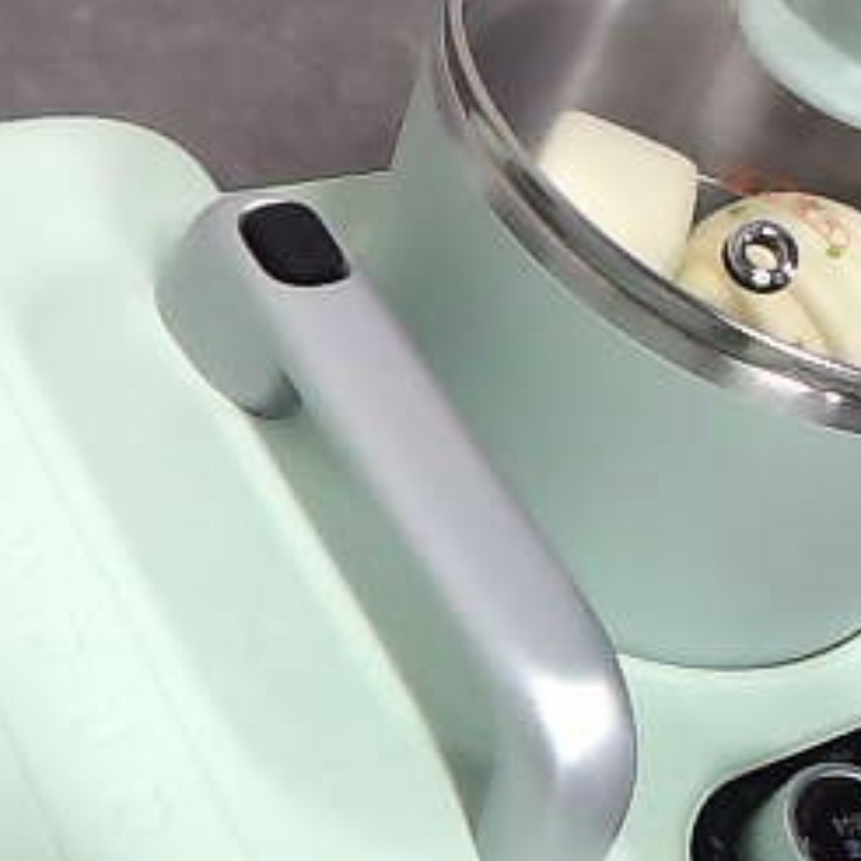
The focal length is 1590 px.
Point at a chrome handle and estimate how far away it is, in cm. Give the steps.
Pixel: (264, 306)
Edges: (222, 197), (604, 850)
Apparent size = sqrt((604 - 222)^2 + (850 - 197)^2) = 757 px
True size ≈ 13.7 cm
Distance from the camera = focal length * true size / apparent size = 1590 * 13.7 / 757 = 28.8 cm
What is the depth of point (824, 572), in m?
0.328
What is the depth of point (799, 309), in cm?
34.0
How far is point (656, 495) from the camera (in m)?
0.308
